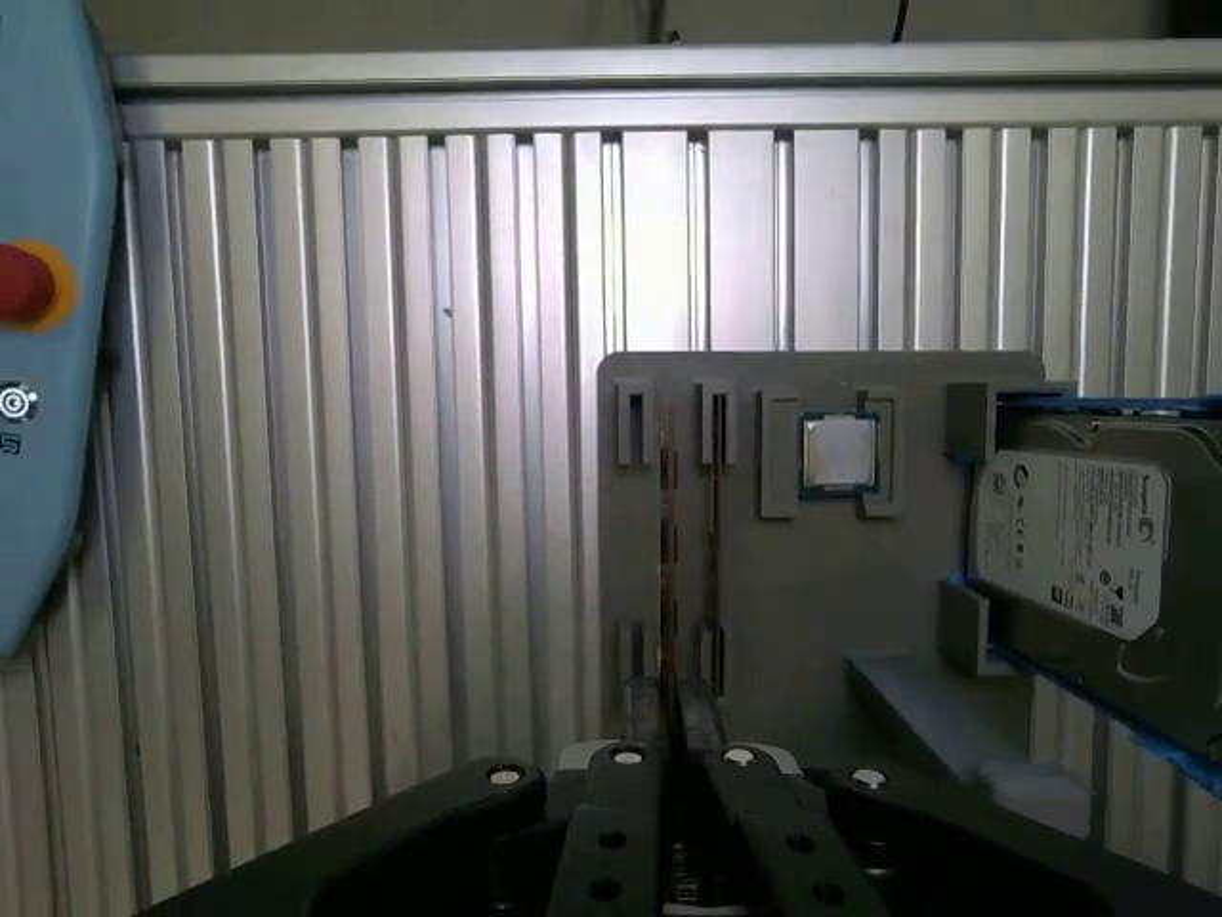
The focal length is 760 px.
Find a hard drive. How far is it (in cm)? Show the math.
Pixel: (1096, 497)
Edge pixels: (1095, 400), (1095, 700)
Size in the image = 700 - 400 = 300 px
Real size ≈ 10.5 cm
Distance from the camera = focal length * real size / size in the image = 760 * 10.5 / 300 = 26.6 cm
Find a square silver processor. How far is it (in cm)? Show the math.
Pixel: (837, 440)
Edge pixels: (839, 415), (839, 490)
Size in the image = 490 - 415 = 75 px
Real size ≈ 3.3 cm
Distance from the camera = focal length * real size / size in the image = 760 * 3.3 / 75 = 33.4 cm
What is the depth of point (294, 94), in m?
0.337
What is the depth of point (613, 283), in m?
0.347
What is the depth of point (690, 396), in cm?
34.1
